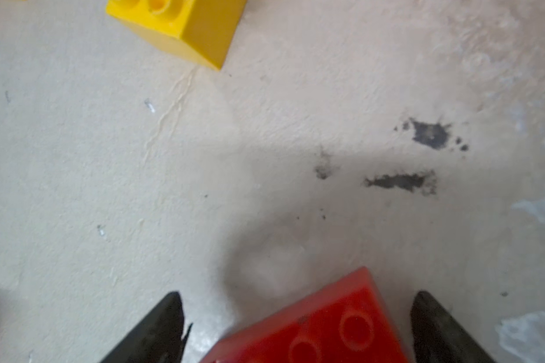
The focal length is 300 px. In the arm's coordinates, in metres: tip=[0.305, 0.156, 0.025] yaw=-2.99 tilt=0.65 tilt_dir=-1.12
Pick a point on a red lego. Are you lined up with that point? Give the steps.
Red lego: pixel (317, 361)
Where the gripper would land if lowered straight down: (293, 317)
Gap right in the image: about 0.009 m
Gap up in the image: about -0.004 m
Image right, in the arm's axes = (cos(yaw), sin(yaw)) = (cos(-2.99), sin(-2.99)) = (-0.989, -0.151)
Image up, in the arm's axes = (-sin(yaw), cos(yaw)) = (0.151, -0.989)
Move = gap right * image right + gap up * image up = 0.009 * (-0.989, -0.151) + (-0.004) * (0.151, -0.989) = (-0.010, 0.003) m
Goal = tip + move = (0.305, 0.156) + (-0.010, 0.003) = (0.295, 0.159) m
Distance to move = sqrt((-0.010)^2 + 0.003^2) = 0.010 m
Lined up (within 0.02 m)? 0.010 < 0.02, so yes
